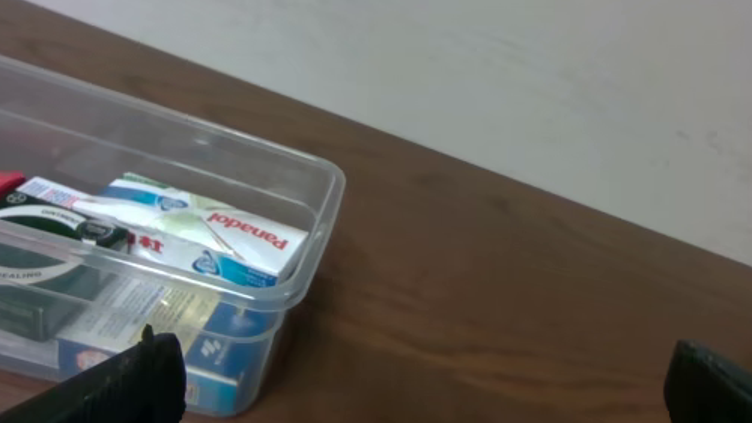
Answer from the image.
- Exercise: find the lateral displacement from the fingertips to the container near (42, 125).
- 24.0cm to the left
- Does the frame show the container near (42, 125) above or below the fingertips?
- above
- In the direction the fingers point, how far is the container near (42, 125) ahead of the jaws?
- 21.9cm
